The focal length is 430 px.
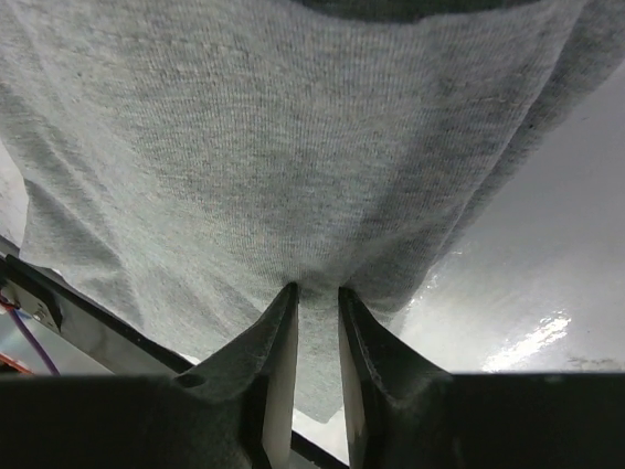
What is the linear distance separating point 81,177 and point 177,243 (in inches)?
2.21

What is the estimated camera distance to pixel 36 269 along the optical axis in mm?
369

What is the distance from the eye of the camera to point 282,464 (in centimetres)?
11.1

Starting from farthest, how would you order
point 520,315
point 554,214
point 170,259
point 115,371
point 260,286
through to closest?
1. point 115,371
2. point 170,259
3. point 260,286
4. point 520,315
5. point 554,214

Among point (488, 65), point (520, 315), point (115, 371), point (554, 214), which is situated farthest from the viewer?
point (115, 371)

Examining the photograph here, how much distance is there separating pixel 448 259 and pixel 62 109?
0.14 m

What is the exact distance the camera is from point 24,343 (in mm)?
625

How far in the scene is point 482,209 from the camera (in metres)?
0.11

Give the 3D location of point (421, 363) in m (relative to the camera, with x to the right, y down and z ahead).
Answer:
(0.021, 0.025, 0.083)

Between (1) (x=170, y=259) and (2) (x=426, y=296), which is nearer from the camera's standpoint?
(2) (x=426, y=296)

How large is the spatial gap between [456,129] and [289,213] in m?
0.05

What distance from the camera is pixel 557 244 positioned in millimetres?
111

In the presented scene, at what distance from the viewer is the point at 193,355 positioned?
229 millimetres

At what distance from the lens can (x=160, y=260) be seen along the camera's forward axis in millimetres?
202

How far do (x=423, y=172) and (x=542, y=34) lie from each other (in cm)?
3.4

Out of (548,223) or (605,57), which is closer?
(605,57)

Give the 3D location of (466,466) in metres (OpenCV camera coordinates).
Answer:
(0.013, 0.019, 0.034)

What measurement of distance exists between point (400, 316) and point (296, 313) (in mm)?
43

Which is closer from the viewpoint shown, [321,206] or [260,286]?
[321,206]

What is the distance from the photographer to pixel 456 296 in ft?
0.46

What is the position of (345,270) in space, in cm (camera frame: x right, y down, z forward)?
(1.0, 1.1, 13.0)

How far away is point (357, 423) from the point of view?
0.309 ft

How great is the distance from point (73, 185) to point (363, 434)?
0.18m
